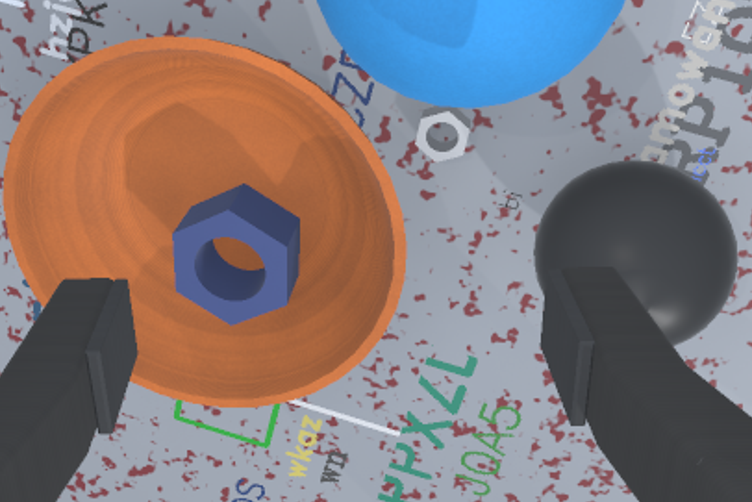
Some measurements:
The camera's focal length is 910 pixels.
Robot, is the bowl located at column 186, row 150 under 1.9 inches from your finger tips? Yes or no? No.
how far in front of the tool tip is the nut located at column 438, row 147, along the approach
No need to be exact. It's 4 inches.
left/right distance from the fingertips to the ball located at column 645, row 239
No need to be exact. 3 inches right, approximately.
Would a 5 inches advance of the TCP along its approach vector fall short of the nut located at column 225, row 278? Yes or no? No.
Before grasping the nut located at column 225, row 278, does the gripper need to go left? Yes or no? Yes.
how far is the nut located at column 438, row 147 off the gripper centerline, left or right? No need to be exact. Roughly 1 inch right for the nut located at column 438, row 147.
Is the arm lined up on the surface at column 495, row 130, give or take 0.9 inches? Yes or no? No.
